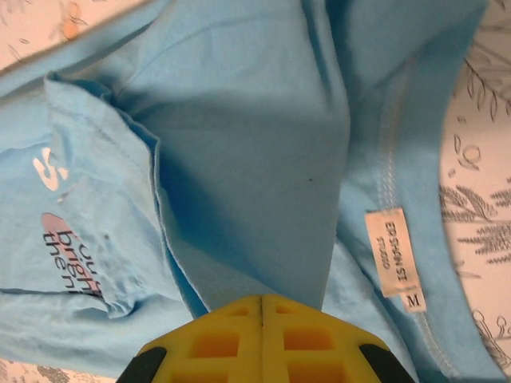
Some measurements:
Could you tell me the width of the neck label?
1.7 cm
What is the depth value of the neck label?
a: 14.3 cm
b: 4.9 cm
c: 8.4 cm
a
